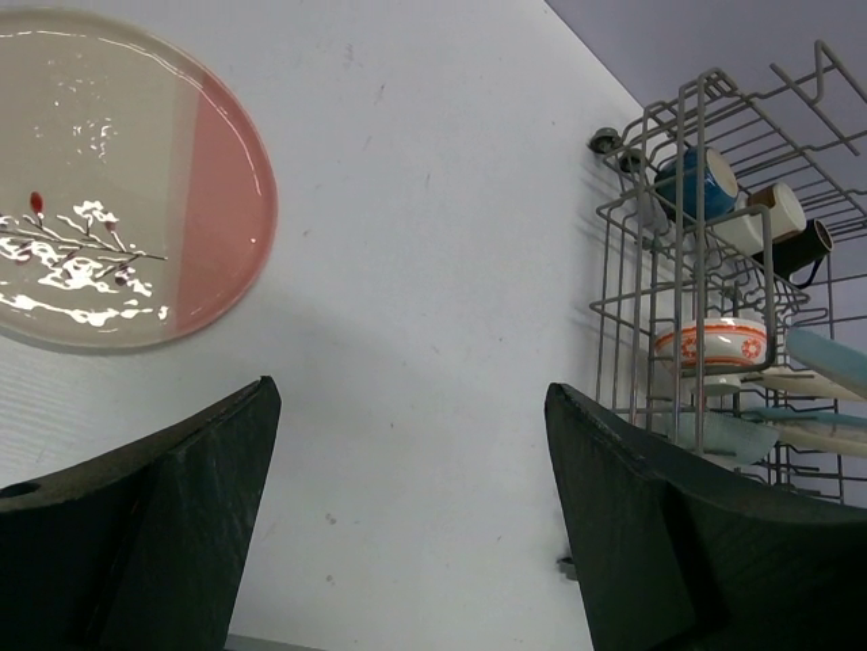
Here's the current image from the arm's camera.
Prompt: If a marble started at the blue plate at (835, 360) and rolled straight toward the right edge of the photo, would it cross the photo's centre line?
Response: No

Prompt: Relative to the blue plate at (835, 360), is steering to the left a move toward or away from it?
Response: Away from

